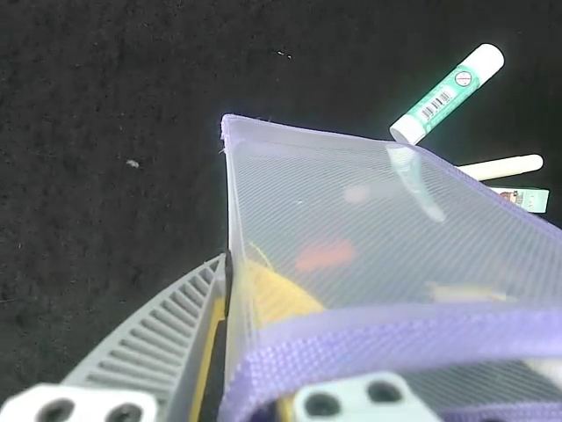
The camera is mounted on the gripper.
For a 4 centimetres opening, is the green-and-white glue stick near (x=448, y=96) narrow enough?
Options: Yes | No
Yes
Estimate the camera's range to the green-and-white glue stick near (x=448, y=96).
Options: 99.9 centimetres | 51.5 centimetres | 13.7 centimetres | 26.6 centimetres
26.6 centimetres
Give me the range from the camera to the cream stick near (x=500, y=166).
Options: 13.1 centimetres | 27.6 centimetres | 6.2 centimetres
27.6 centimetres
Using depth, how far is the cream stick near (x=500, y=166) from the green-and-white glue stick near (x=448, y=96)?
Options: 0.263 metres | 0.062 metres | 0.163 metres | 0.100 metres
0.062 metres
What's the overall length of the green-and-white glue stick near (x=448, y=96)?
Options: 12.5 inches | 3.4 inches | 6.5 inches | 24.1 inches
3.4 inches
